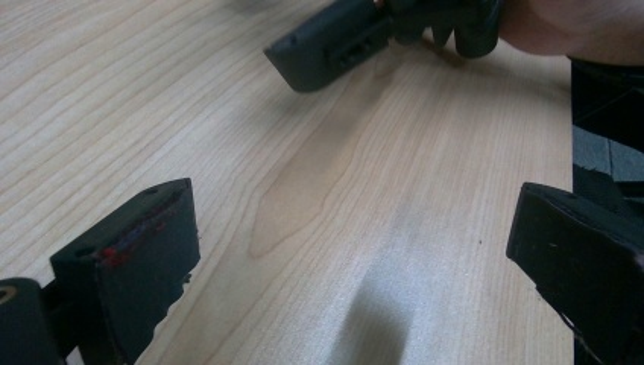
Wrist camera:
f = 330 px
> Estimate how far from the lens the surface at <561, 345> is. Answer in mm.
The surface at <561, 345> sits about 130 mm away.
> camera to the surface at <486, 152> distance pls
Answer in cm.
That's 18.5 cm.
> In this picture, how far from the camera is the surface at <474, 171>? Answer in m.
The surface at <474, 171> sits about 0.174 m away.
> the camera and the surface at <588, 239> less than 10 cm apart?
yes
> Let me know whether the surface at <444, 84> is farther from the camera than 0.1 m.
yes
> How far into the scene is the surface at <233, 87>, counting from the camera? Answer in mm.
161 mm, roughly.
